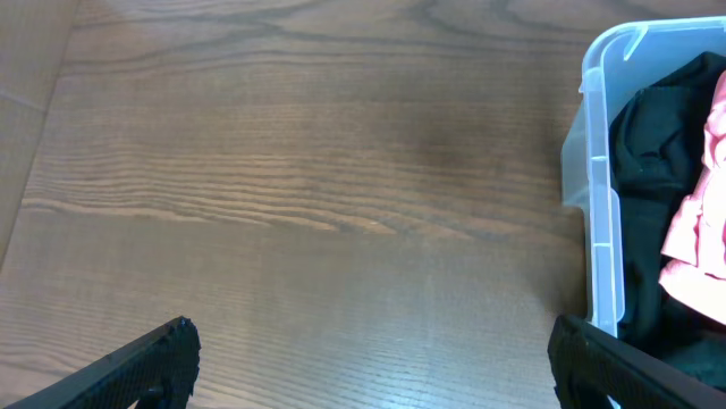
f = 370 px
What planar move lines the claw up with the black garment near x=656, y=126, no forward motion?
Right 200 mm, up 10 mm.
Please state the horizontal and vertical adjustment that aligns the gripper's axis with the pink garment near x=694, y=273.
Right 205 mm, down 66 mm.
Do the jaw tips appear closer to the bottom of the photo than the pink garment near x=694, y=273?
Yes.
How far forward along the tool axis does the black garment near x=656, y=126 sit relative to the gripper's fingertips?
179 mm.
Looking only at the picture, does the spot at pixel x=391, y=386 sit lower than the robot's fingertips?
Yes.
